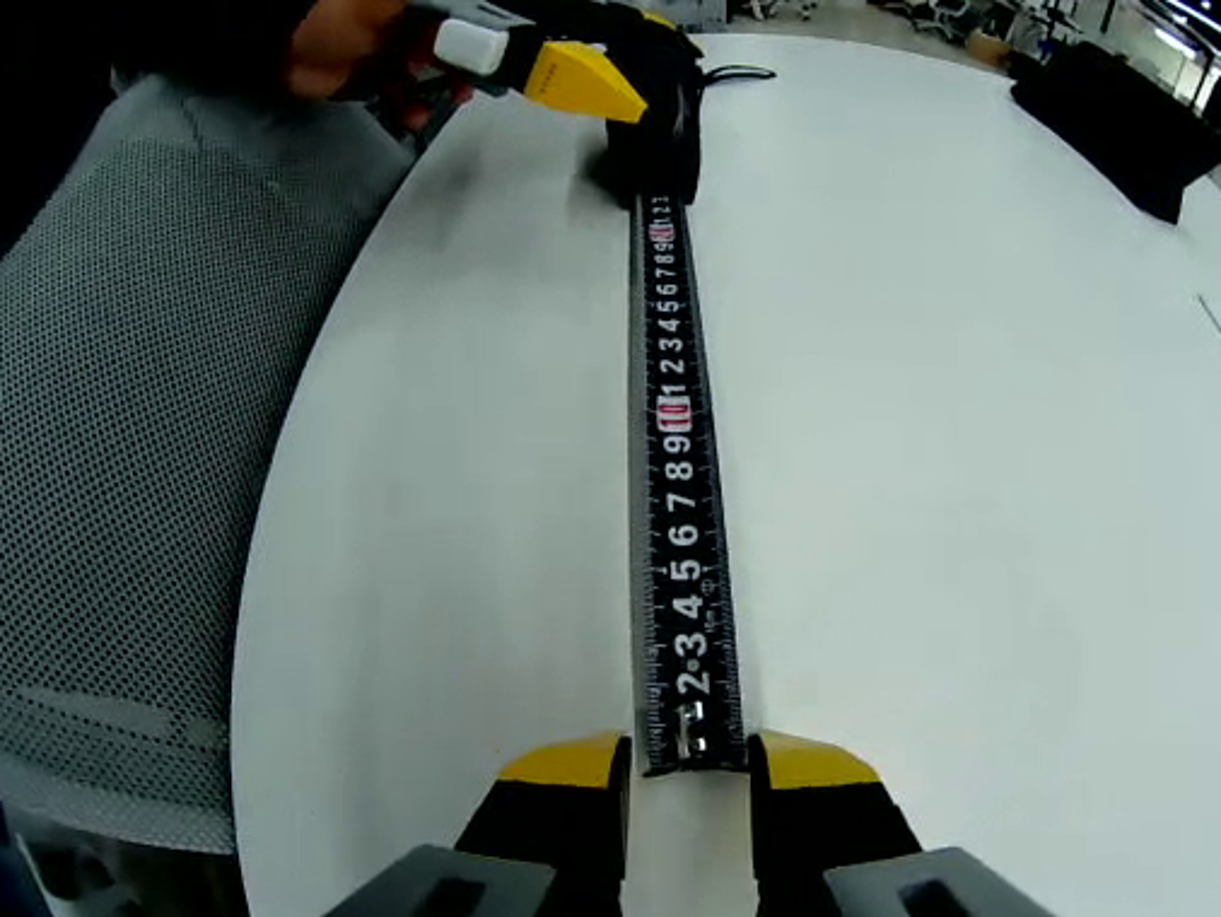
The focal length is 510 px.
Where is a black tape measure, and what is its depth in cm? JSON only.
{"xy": [688, 681], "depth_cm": 12.0}
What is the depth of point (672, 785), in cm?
12.0
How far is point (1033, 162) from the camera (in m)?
0.271
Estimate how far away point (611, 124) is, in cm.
20.1
